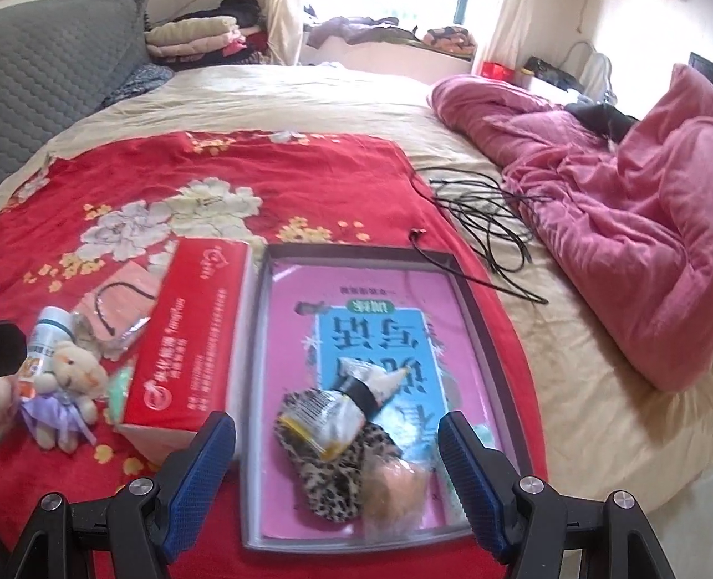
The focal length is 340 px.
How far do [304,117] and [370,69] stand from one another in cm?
222.6

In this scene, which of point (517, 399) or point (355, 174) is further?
point (355, 174)

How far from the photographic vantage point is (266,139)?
644mm

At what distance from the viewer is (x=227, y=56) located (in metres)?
1.485

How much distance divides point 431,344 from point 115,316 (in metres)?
0.327

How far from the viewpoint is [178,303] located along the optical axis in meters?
0.230

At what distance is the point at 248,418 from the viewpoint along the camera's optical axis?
24.8 centimetres

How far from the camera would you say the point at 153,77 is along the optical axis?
1.163 m

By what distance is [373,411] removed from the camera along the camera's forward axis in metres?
0.258

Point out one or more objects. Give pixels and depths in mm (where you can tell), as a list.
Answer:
- crumpled pink quilt (624, 213): 407 mm
- white bottle (45, 335): 228 mm
- teddy bear (67, 385): 207 mm
- coiled black cable (485, 213)
- pink packet (120, 302): 294 mm
- black-banded snack packet (330, 418): 225 mm

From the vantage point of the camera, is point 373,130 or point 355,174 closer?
point 355,174

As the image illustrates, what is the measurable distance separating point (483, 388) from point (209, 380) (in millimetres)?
252

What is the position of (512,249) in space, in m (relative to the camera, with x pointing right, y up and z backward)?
(0.258, 0.072, -0.524)

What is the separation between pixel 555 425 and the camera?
0.297 m

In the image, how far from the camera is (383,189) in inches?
22.65

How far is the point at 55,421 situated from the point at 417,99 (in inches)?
57.46

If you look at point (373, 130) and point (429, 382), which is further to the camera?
point (373, 130)

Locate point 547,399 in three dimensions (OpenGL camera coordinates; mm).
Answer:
(212, -114, -319)
